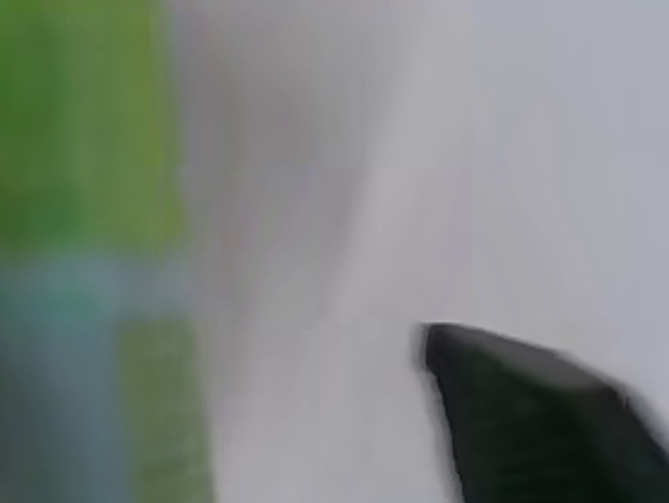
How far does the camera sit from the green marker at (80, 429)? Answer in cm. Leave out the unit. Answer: 8.7
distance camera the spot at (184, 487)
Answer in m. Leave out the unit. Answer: 0.097
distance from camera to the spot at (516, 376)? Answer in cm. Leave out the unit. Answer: 8.5
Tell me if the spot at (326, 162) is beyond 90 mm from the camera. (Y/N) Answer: Y
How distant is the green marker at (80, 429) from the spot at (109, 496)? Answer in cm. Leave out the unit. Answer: 0.7
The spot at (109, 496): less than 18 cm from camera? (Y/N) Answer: Y
